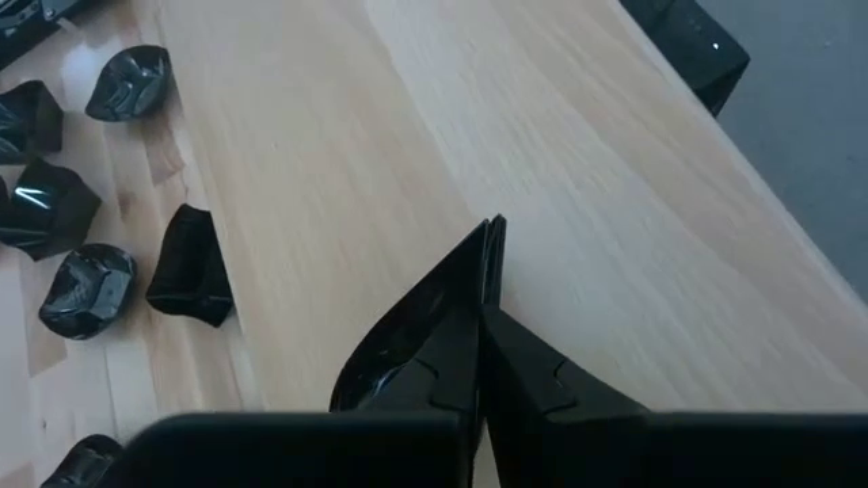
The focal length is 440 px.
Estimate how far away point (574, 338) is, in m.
0.14
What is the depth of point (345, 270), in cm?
17.3
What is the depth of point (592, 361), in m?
0.14
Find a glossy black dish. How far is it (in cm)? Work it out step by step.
Pixel: (83, 307)
Endpoints: (67, 338), (112, 247)
Span in pixels = √((112 - 67)² + (338 - 247)²) = 102 px
Physical span ≈ 8.4 cm
Distance from the camera = focal length × physical span / span in pixels = 440 × 8.4 / 102 = 36.2 cm
